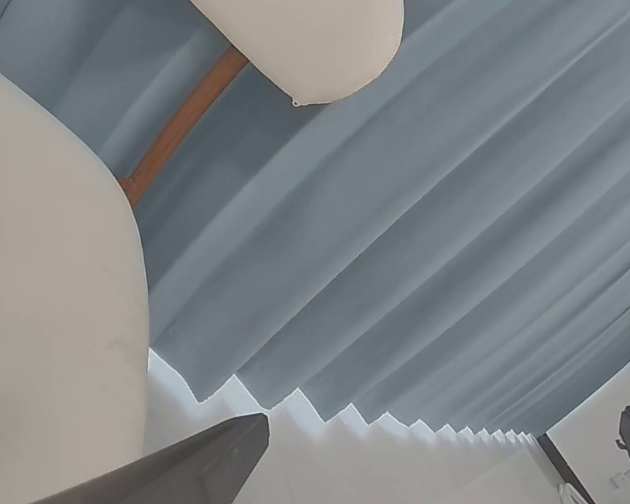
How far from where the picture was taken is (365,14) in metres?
0.305

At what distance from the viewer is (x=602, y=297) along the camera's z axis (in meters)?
1.107

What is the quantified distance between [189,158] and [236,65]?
21.0cm

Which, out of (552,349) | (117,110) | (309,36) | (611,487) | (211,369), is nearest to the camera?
(309,36)

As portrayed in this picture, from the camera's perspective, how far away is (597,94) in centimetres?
54.4

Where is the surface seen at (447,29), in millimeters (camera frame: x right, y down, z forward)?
(162, -301, 436)

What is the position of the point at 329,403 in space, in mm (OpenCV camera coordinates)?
(25, 404, 991)

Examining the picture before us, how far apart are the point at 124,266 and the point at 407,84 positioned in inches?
18.39

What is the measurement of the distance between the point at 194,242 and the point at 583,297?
119.4 cm

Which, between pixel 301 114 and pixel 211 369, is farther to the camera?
pixel 211 369

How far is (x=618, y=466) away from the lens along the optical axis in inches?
70.50

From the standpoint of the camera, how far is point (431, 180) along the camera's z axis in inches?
22.22

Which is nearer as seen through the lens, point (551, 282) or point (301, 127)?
point (301, 127)

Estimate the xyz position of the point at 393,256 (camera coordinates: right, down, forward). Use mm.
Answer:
(152, 10, 731)

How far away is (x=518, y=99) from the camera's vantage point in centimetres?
49.8

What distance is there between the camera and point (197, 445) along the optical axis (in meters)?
0.081

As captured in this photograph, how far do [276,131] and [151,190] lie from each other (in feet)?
0.809

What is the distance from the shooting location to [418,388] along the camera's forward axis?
42.07 inches

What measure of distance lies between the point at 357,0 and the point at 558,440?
294.8cm

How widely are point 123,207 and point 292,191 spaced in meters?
0.320

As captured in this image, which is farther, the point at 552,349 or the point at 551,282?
the point at 552,349

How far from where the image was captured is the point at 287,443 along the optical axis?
899 mm

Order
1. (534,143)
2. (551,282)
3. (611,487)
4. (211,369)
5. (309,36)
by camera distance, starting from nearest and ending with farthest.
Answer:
1. (309,36)
2. (534,143)
3. (211,369)
4. (551,282)
5. (611,487)
